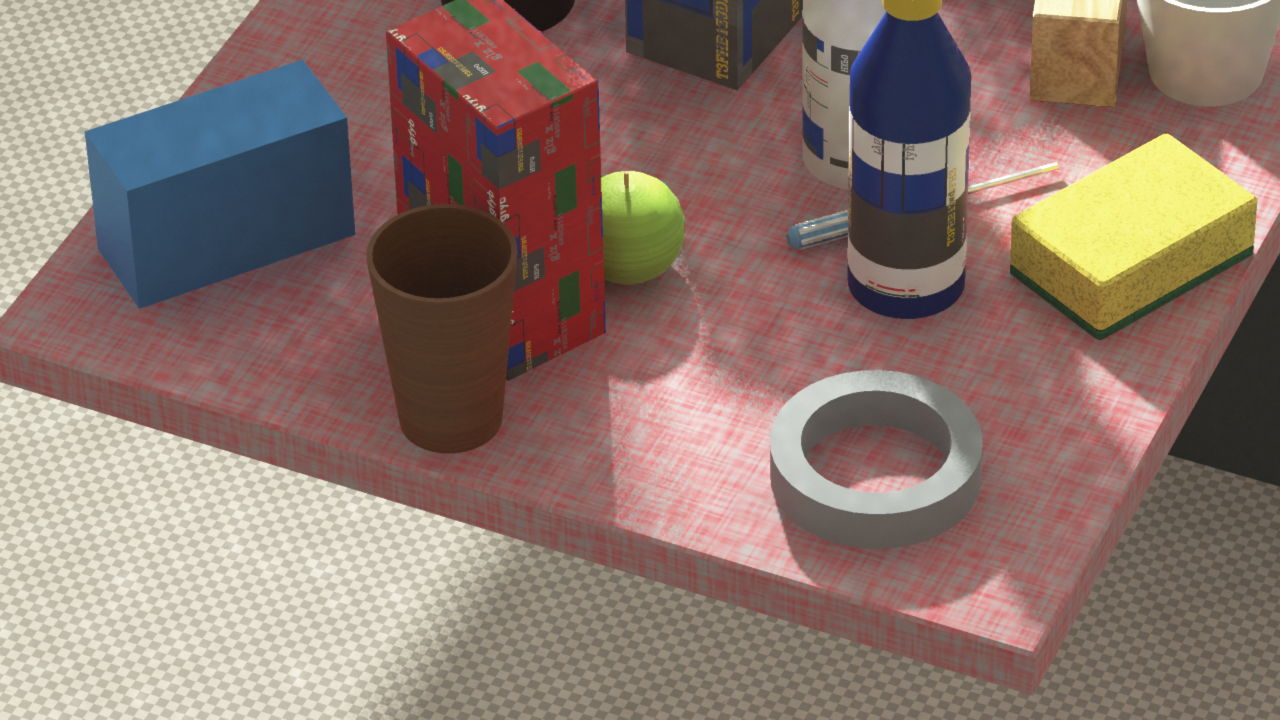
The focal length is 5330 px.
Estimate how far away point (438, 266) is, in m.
2.71
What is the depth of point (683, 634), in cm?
382.2
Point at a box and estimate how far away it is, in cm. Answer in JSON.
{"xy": [507, 158], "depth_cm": 266.2}
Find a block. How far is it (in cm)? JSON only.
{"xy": [221, 183], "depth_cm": 278.0}
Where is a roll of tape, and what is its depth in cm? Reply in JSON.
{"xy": [878, 509], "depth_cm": 264.6}
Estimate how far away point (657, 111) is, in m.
2.92
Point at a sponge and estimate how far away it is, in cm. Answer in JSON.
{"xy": [1133, 236], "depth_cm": 277.5}
